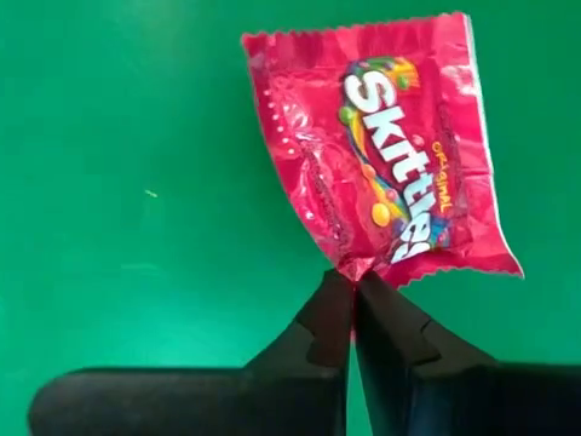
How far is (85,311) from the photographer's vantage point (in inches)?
4.81

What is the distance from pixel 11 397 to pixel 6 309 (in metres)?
0.028

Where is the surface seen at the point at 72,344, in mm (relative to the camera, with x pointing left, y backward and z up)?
(66, -123, -39)

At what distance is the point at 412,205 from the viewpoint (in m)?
0.103

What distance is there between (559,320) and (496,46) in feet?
0.407

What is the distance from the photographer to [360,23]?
4.94 inches

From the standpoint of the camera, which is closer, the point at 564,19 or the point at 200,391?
the point at 200,391

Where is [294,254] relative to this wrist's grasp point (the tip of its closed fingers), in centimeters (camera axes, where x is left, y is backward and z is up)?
(1.6, -2.6, 0.8)

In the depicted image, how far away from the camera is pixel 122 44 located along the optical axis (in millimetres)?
113

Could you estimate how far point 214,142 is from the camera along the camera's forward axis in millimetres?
122

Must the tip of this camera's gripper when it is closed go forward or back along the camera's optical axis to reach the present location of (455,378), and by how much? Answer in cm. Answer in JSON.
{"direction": "back", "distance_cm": 6.4}

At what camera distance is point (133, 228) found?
12.1cm

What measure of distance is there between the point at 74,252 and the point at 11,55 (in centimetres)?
5.5

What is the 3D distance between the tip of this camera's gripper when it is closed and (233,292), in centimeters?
4.4

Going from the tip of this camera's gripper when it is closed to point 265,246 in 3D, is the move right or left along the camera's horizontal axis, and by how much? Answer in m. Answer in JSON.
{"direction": "left", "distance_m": 0.026}

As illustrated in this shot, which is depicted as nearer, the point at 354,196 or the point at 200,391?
the point at 200,391

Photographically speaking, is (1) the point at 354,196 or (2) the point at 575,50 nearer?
(1) the point at 354,196

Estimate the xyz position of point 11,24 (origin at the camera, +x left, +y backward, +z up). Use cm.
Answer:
(7.2, -10.6, 5.0)

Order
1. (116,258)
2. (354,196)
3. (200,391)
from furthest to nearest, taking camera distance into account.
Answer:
(116,258), (354,196), (200,391)

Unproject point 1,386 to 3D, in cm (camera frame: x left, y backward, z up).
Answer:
(8.5, -12.1, -5.0)

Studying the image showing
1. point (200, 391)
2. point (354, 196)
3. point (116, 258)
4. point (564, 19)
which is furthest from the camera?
point (564, 19)

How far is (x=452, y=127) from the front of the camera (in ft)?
0.342

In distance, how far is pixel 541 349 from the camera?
0.171 m

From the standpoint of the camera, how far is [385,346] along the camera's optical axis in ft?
0.228

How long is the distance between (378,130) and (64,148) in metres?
0.087
